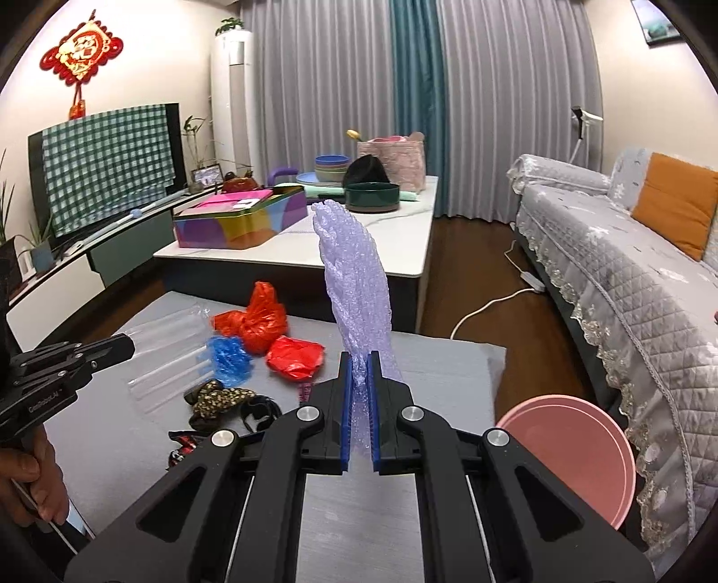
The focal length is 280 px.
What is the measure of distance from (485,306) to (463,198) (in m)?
1.310

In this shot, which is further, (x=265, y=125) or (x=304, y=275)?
(x=265, y=125)

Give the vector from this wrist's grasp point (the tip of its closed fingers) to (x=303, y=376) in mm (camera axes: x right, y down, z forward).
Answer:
(-69, 63, 191)

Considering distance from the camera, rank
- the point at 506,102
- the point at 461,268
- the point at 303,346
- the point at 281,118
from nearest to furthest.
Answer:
the point at 303,346, the point at 461,268, the point at 506,102, the point at 281,118

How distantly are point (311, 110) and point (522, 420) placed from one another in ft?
7.879

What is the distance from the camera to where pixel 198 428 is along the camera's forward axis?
248mm

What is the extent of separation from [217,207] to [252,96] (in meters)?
1.952

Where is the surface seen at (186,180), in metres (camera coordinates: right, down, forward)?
(-1.164, -0.772, 1.485)

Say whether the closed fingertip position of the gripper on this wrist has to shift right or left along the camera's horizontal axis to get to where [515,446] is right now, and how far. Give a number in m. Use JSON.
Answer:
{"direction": "right", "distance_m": 0.043}

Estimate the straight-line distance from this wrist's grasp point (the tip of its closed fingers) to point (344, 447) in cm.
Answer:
5.9

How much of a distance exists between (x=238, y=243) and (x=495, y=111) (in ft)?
6.747

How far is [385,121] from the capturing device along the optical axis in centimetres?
181.7

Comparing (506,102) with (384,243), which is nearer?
(384,243)

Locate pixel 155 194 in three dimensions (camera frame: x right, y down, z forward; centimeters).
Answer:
(-125.3, -61.5, 127.6)

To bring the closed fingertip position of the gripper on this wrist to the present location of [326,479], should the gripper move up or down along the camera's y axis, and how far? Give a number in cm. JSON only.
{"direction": "down", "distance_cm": 14.3}

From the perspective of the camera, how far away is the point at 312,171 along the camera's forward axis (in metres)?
2.161

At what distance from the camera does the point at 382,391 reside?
0.093 meters

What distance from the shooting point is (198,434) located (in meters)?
0.236

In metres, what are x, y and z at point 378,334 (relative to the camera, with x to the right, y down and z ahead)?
(0.009, 0.018, 0.127)

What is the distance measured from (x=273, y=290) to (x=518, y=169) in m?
1.677

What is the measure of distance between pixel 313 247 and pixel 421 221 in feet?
0.863

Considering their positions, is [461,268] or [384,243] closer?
[384,243]

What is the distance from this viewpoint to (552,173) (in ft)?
3.987

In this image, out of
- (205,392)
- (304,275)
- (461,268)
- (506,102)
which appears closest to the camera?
(205,392)

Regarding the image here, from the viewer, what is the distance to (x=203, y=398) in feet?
0.861

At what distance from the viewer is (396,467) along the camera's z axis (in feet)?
0.220

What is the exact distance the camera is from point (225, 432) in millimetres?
65
